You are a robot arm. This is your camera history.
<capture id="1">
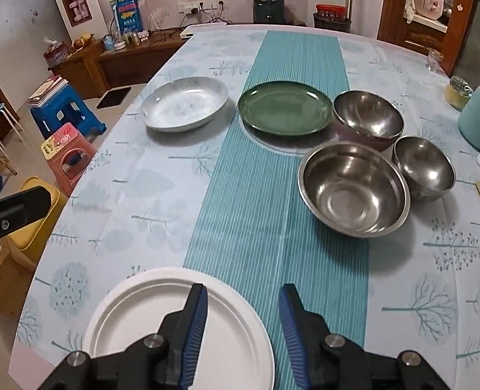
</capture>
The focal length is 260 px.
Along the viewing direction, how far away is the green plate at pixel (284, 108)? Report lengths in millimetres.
Depth: 469 millimetres.
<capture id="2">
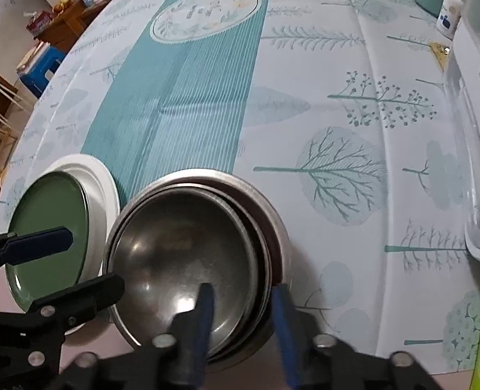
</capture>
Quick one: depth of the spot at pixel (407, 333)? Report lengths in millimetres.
It's 164 millimetres away.
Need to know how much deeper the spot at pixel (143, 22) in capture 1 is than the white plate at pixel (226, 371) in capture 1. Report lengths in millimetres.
Approximately 1685 millimetres.
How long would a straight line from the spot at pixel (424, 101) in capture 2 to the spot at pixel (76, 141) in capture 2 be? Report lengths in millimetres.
Around 464 millimetres, point to point.
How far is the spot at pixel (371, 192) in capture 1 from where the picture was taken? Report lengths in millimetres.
It's roughly 341 millimetres from the lens.
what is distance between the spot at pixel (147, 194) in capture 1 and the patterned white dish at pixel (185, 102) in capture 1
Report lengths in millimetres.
Estimated: 234 millimetres.
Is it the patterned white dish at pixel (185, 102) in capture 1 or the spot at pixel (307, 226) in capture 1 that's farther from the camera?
Looks like the patterned white dish at pixel (185, 102) in capture 1.
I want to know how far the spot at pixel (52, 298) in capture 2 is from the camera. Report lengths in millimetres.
It's roughly 92 millimetres from the lens.
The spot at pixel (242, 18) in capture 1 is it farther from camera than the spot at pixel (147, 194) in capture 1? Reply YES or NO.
YES.
